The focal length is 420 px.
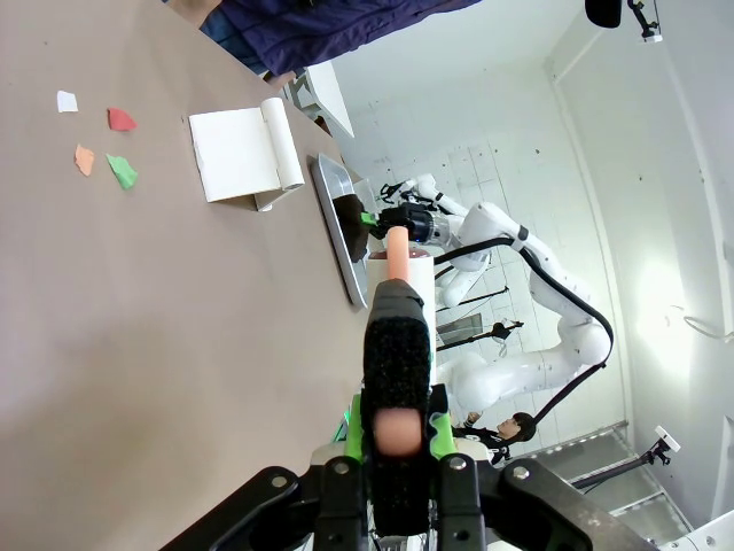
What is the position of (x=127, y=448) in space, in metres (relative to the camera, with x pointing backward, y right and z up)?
(-0.246, -0.162, -0.115)

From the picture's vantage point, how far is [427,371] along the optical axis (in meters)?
0.11

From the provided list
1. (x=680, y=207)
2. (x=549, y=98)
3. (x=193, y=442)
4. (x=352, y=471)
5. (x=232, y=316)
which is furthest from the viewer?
(x=549, y=98)

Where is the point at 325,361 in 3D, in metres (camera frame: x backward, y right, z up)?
(-0.663, -0.054, -0.124)

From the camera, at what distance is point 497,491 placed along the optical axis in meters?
0.09

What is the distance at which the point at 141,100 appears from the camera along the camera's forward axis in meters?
0.35

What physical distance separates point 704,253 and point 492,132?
7.828ft

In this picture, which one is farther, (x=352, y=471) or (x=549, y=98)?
(x=549, y=98)

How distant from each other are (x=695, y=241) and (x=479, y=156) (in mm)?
2253

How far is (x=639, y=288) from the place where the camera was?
3.45 metres

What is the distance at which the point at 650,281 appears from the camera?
3252 mm

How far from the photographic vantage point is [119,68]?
32.0 centimetres

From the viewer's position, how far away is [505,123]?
390.6 centimetres

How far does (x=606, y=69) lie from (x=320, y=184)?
358.1 centimetres

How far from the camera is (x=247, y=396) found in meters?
0.42

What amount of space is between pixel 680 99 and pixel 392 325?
349.7 cm

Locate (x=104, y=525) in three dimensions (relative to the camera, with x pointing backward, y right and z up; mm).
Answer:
(-191, -155, -147)

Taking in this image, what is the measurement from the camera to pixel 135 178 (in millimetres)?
327

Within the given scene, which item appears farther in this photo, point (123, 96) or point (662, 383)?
point (662, 383)

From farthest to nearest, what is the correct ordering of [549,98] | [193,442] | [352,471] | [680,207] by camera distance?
[549,98] → [680,207] → [193,442] → [352,471]

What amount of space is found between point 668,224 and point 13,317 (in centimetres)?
393.6

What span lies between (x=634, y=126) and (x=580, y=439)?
329.4 centimetres
